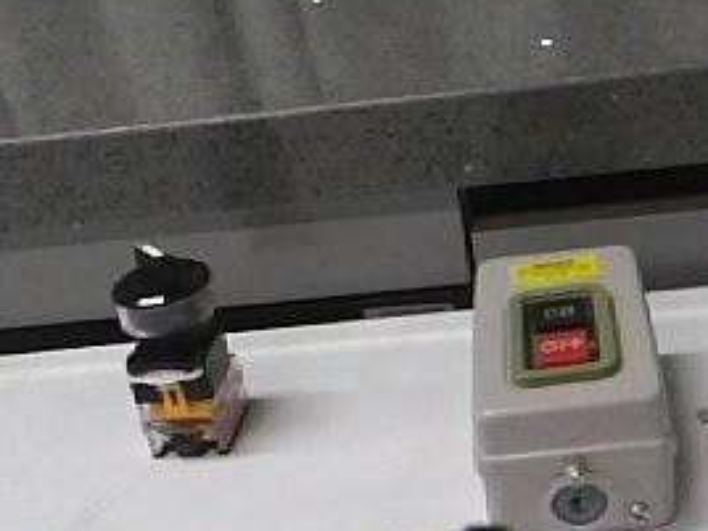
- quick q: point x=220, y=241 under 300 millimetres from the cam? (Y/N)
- N.
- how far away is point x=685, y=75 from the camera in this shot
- Approx. 469 millimetres.
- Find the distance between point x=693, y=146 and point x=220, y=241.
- Approx. 193 millimetres.
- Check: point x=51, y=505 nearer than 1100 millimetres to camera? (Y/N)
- Y.
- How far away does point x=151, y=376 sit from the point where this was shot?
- Approx. 451 millimetres.
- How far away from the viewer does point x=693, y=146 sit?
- Approx. 481 millimetres.
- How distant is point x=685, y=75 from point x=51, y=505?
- Approx. 272 millimetres.
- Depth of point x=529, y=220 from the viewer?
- Approx. 518 millimetres.
